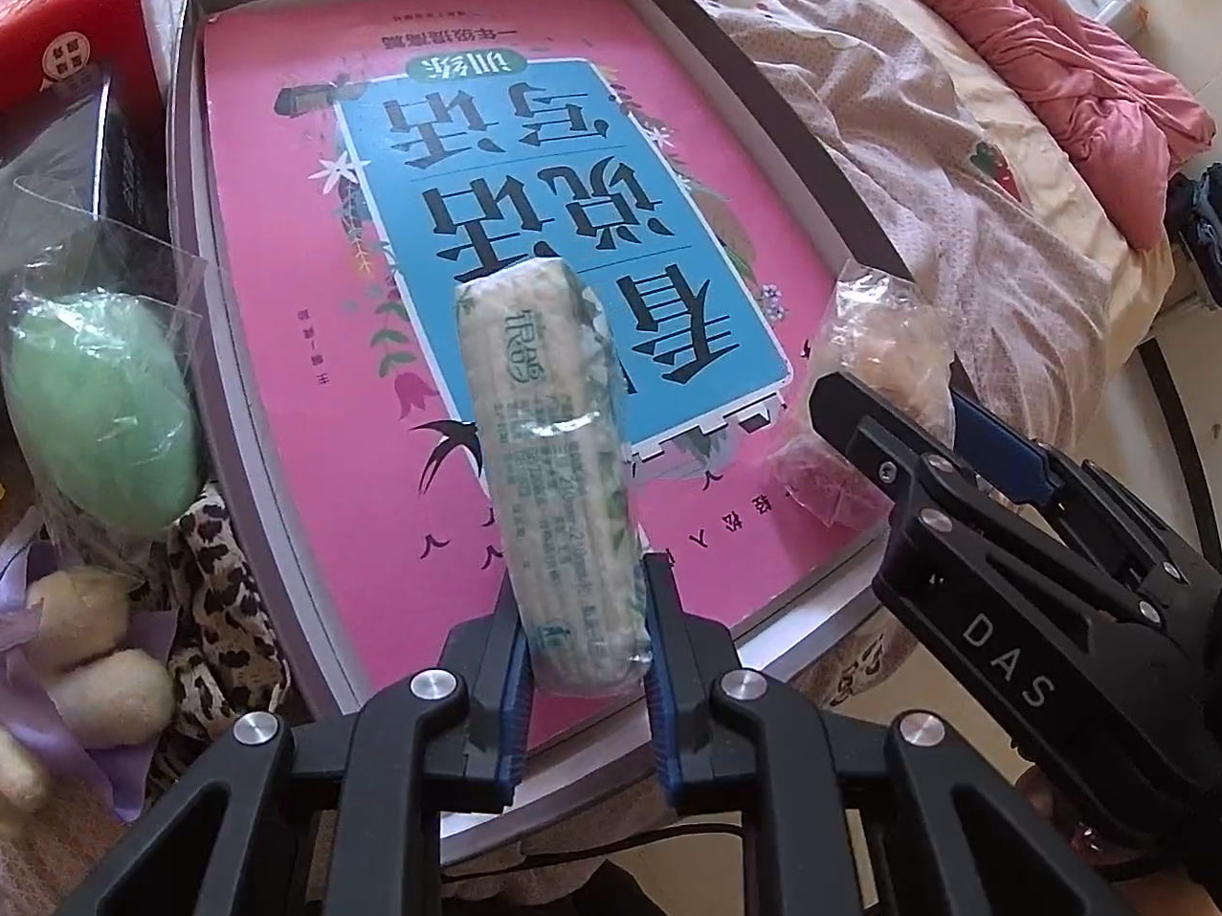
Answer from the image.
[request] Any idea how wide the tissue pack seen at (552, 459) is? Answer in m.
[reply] Close to 0.023 m.
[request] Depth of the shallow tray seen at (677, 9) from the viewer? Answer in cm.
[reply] It's 23.6 cm away.
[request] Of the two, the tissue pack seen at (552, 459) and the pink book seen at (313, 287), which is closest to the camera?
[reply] Should be the tissue pack.
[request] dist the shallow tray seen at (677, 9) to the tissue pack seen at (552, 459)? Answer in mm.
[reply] Close to 258 mm.
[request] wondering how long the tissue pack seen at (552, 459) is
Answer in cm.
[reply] I make the tissue pack seen at (552, 459) about 7.3 cm.
